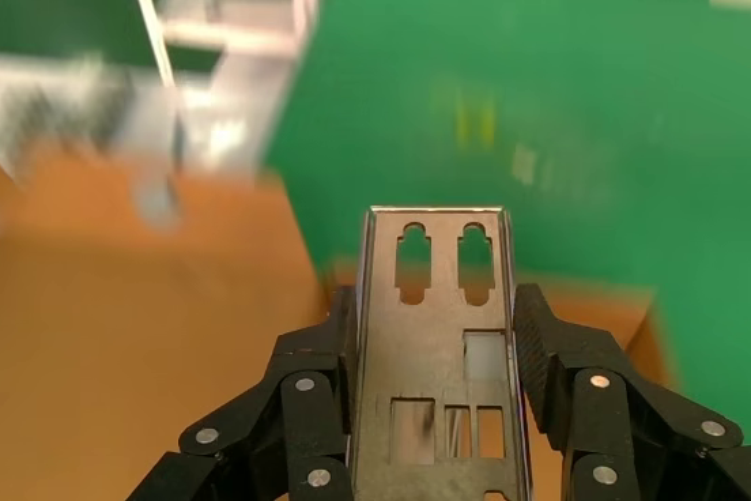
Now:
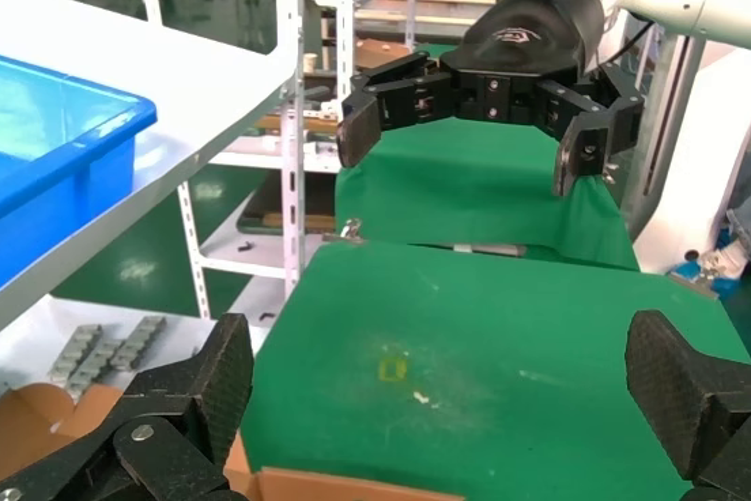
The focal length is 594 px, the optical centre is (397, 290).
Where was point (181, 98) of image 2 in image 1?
out of view
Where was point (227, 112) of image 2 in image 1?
out of view
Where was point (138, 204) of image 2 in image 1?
out of view
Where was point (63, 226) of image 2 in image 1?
out of view
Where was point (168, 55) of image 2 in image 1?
out of view
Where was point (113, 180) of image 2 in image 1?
out of view
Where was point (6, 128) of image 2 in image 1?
out of view
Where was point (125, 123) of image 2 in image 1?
out of view
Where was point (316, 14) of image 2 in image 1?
out of view
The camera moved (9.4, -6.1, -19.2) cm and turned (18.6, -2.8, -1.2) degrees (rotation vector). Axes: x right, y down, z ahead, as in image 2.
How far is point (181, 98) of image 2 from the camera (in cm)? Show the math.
In image 1: out of view, so can't triangulate
Estimated depth ≈ 59.3 cm
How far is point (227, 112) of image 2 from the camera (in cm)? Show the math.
In image 1: out of view, so can't triangulate
Estimated depth ≈ 57.0 cm
